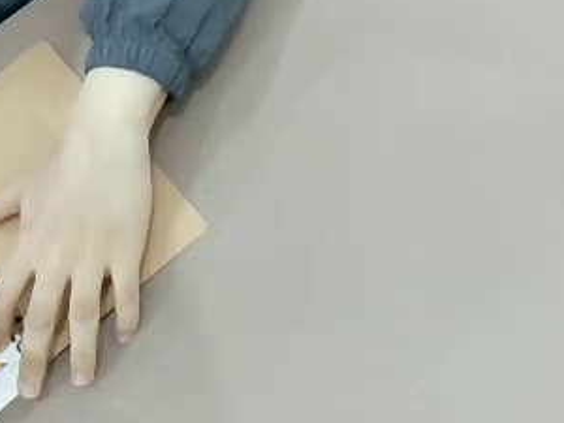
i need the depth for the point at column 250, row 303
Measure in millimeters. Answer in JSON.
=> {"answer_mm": 409}
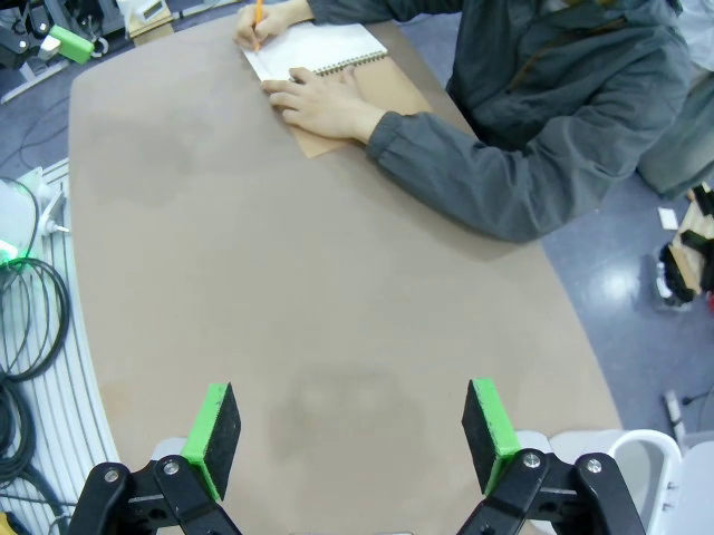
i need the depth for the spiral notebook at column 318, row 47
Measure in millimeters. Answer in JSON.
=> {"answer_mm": 589}
